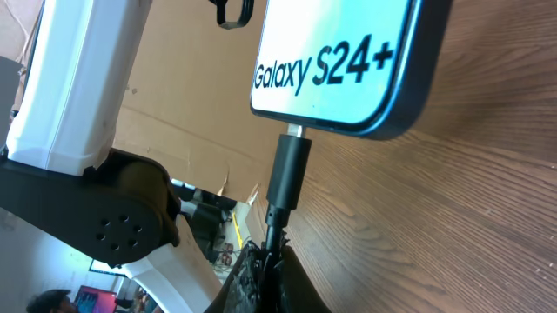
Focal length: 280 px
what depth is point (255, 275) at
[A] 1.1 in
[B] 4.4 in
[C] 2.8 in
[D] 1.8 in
[C]
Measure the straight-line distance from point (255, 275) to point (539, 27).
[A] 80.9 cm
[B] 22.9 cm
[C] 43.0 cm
[C]
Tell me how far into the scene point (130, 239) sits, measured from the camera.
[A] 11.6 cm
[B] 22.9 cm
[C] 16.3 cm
[B]
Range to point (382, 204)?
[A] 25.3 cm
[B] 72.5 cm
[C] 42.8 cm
[C]
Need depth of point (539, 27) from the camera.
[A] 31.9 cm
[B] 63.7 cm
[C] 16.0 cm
[A]
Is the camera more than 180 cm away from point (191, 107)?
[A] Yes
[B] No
[B]
